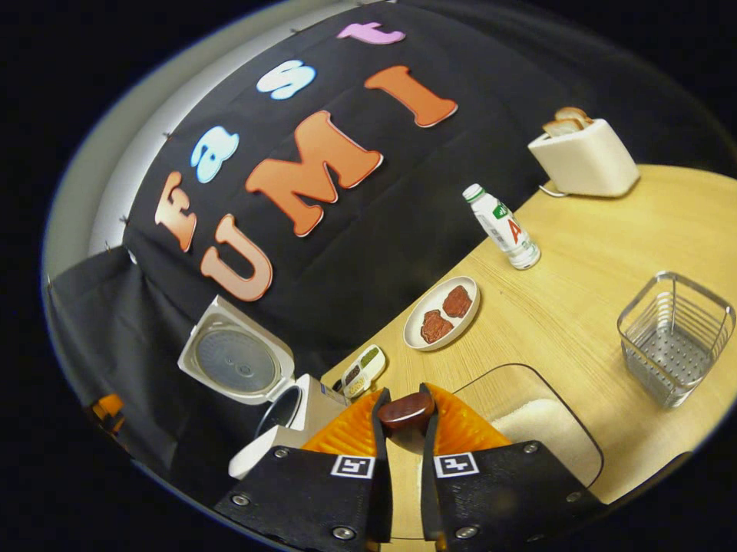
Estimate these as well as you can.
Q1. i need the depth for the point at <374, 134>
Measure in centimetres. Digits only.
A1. 60.8

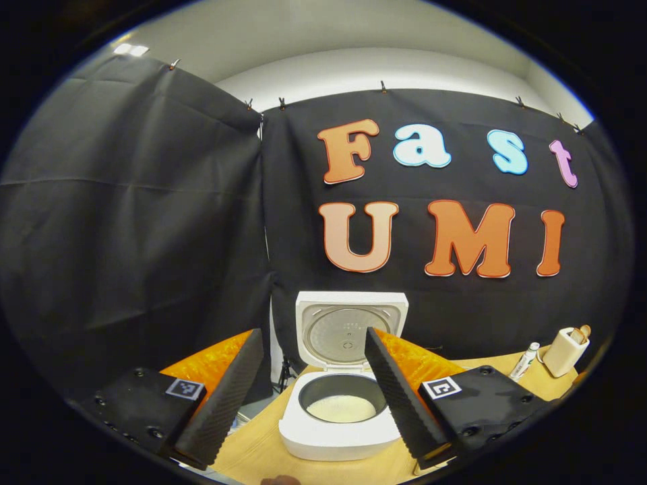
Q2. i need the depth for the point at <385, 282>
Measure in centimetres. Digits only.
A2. 81.4

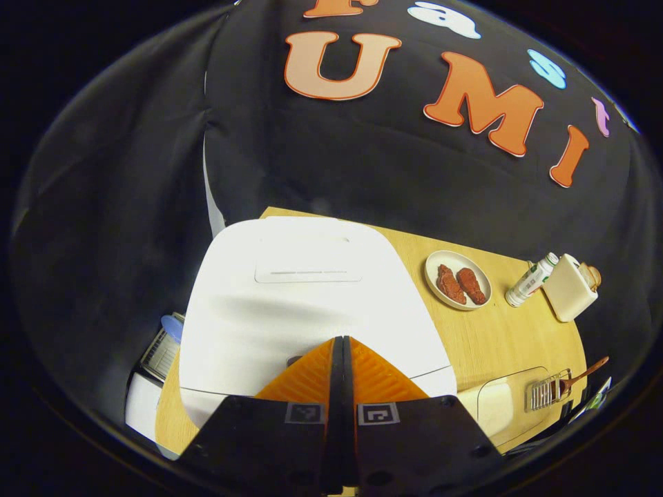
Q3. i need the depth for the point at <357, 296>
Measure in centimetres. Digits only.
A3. 20.3

